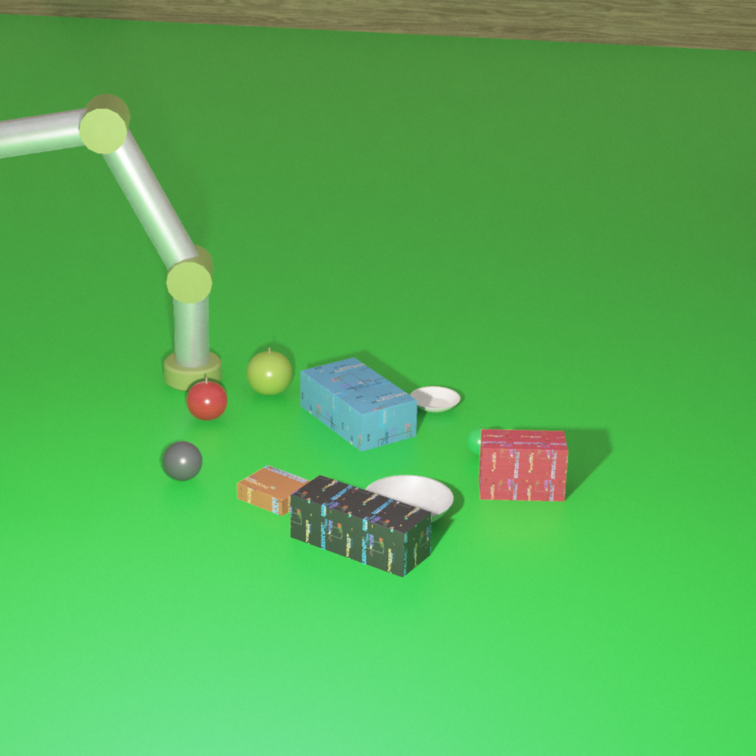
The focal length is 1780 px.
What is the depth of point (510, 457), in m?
2.469
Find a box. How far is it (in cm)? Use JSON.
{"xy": [358, 404], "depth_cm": 262.6}
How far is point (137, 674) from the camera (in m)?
2.100
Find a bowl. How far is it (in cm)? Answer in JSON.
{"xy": [435, 398], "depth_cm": 277.8}
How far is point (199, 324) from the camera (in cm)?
276.5
